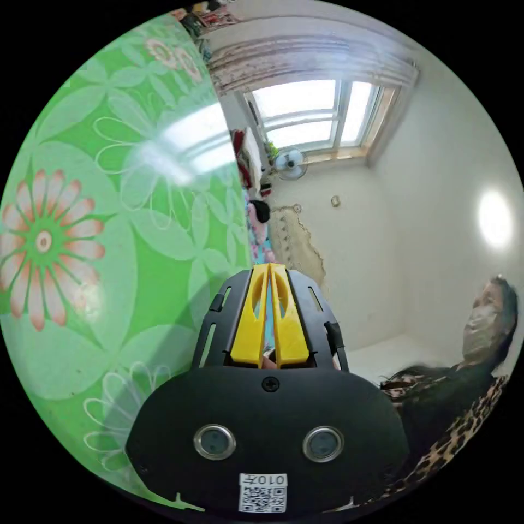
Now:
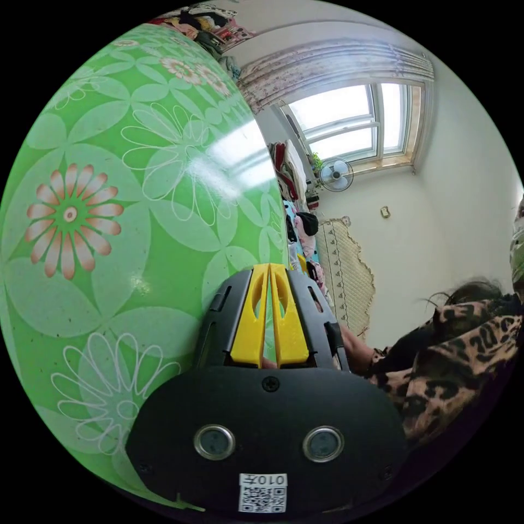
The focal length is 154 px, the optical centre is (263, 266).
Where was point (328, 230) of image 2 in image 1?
[279, 217]
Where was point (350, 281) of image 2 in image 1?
[300, 266]
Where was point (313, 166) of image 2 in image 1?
[268, 154]
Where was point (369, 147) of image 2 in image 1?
[326, 139]
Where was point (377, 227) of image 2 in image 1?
[328, 215]
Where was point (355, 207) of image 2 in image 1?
[306, 195]
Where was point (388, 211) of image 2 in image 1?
[338, 200]
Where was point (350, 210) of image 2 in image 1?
[301, 198]
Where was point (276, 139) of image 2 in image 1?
[235, 126]
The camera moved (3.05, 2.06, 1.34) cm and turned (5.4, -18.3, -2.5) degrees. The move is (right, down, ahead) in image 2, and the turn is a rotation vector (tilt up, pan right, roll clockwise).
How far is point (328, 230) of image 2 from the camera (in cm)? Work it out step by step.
In image 1: (279, 217)
Lens distortion: small
Corrected for the turn = (279, 217) rotated by (-5.4, 18.3, 2.5) degrees = (333, 231)
Shift in x = 333 - 328 = 5 px, too small to triangulate
Estimated depth ≈ 232.4 cm
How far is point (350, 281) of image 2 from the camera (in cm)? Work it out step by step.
In image 1: (300, 266)
Lens distortion: too large to triangulate
Estimated depth ≈ 208.2 cm
